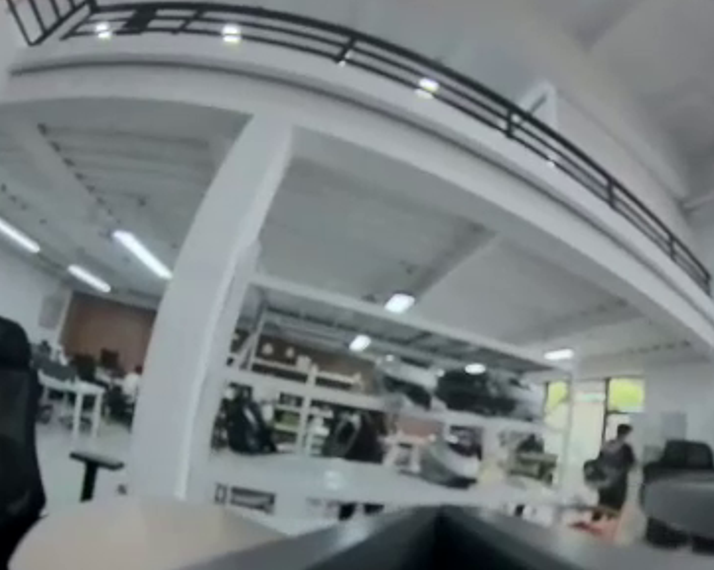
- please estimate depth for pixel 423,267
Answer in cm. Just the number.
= 299.2
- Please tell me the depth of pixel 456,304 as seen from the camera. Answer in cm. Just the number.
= 357.2
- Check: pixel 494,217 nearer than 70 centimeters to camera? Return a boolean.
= False
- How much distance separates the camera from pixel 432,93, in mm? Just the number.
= 2014
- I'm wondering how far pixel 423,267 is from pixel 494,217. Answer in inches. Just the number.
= 53.0
